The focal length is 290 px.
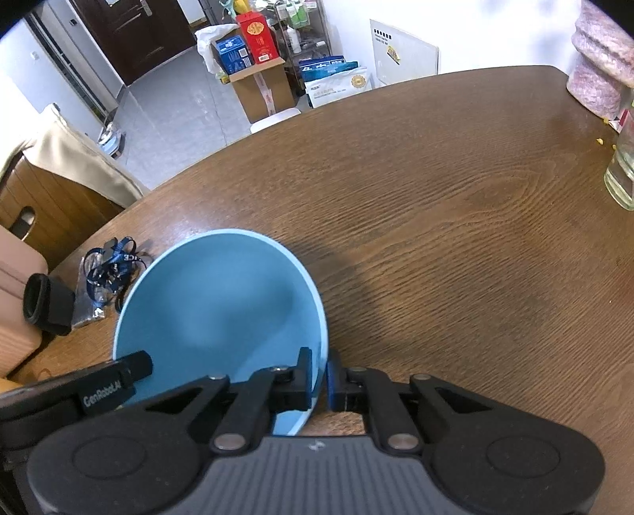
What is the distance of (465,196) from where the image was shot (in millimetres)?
233

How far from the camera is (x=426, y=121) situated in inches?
11.01

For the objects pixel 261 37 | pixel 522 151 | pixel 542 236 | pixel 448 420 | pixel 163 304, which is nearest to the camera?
pixel 448 420

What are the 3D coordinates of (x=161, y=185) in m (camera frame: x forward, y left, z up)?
(0.323, 0.201, 0.126)

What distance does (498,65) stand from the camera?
0.475 meters

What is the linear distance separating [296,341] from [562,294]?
21.6 centimetres

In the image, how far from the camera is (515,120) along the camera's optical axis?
262 millimetres

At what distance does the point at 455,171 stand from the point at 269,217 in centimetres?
18.3

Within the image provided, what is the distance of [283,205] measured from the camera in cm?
26.6

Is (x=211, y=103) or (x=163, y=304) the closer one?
(x=163, y=304)

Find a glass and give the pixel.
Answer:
[621, 174]

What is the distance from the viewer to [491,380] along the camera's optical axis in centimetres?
17.3

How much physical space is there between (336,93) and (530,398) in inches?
54.31

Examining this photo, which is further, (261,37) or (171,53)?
(171,53)

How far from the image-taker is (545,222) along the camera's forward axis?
20.7cm

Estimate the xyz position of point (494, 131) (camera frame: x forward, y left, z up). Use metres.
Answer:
(0.260, -0.201, 0.176)

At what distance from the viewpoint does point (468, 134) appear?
26.3 centimetres

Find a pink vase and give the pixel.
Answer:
(598, 71)

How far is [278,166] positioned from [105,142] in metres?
2.467
